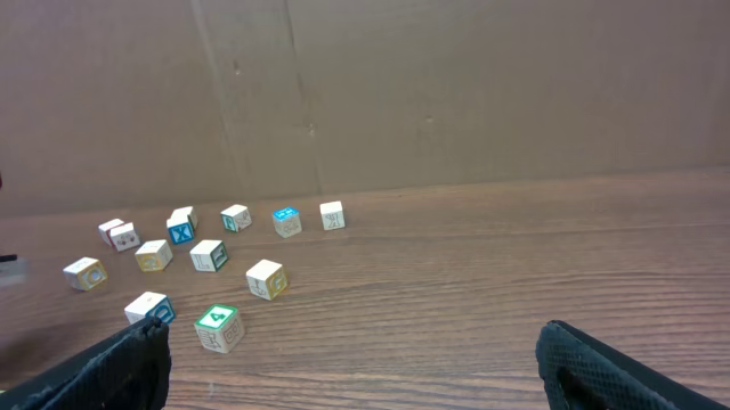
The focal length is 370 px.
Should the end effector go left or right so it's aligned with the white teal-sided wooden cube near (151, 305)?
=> left
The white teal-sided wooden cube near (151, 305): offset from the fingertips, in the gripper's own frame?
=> 21.6 centimetres to the left, 18.0 centimetres down, 22.5 centimetres forward
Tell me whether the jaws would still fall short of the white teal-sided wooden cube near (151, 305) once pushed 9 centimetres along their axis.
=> yes
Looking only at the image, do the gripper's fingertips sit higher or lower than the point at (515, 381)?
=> higher
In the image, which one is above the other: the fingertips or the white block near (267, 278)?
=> the white block near (267, 278)
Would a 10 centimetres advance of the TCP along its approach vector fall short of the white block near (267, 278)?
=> yes
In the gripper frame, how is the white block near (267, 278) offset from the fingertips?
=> 10.2 centimetres to the left, 16.6 centimetres down, 25.4 centimetres forward
